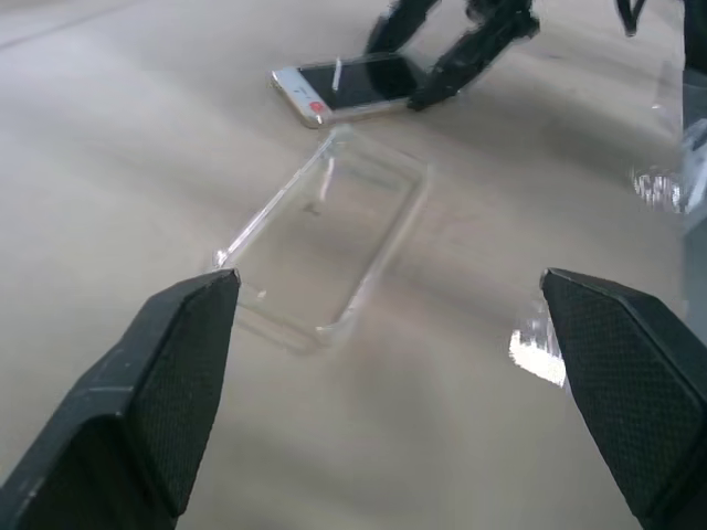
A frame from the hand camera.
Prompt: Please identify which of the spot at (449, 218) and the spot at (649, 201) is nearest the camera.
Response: the spot at (449, 218)

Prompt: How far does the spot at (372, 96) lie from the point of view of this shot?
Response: 27 cm

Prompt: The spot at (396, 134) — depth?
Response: 25 cm

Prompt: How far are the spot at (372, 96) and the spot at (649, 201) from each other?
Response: 18 cm

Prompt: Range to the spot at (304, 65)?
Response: 28 cm

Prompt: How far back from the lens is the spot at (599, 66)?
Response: 36 cm

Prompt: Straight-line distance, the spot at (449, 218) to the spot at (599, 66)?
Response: 26 cm

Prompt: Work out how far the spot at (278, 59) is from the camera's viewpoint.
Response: 28 cm

